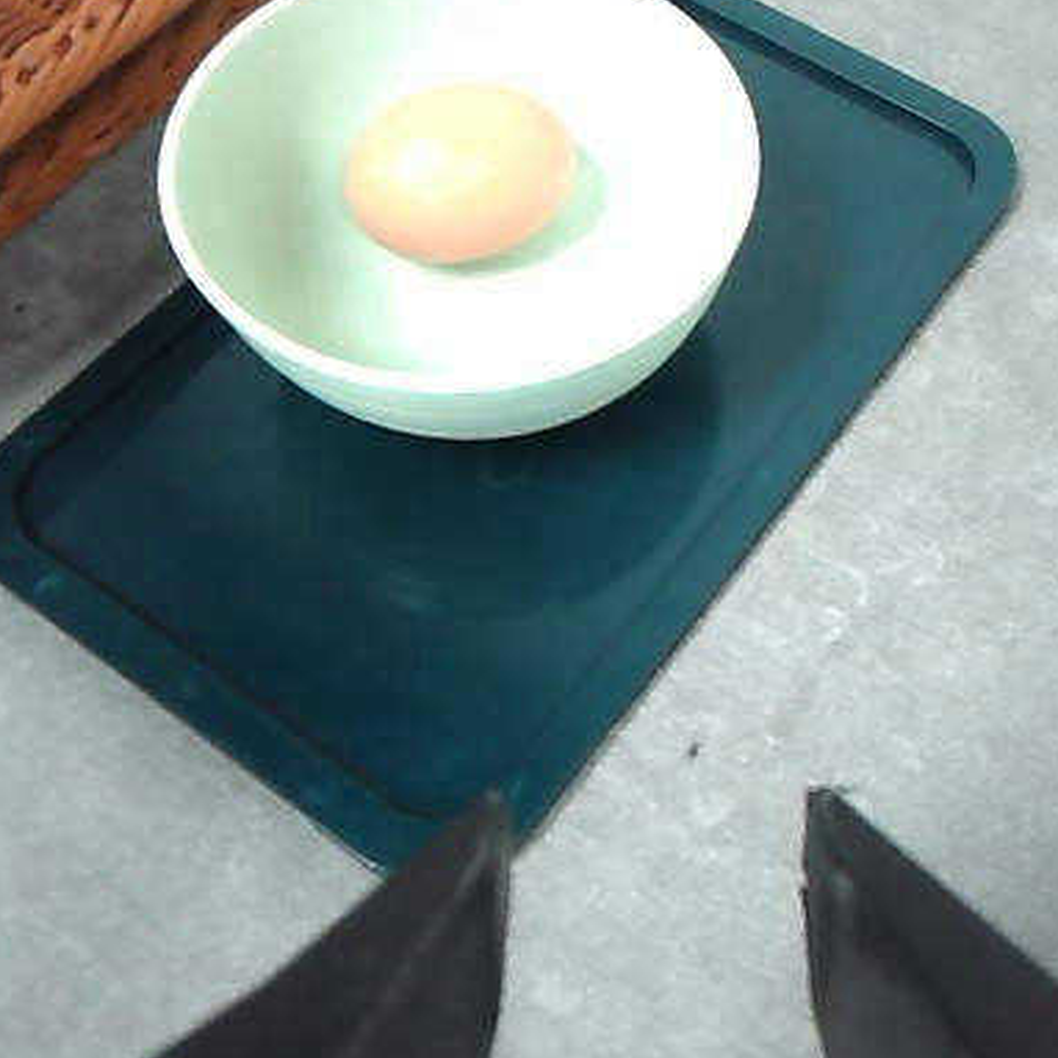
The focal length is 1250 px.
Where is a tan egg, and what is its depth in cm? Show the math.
Pixel: (461, 175)
Opposite edges: (344, 174), (577, 174)
Size in the image = 577 - 344 = 233 px
True size: about 5.9 cm
Depth = focal length * true size / size in the image = 1250 * 5.9 / 233 = 31.7 cm
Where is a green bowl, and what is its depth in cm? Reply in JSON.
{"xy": [632, 181], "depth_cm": 32.4}
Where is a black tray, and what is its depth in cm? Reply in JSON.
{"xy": [441, 594], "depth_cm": 29.8}
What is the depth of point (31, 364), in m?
0.327
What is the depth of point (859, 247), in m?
0.350
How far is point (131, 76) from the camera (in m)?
0.333
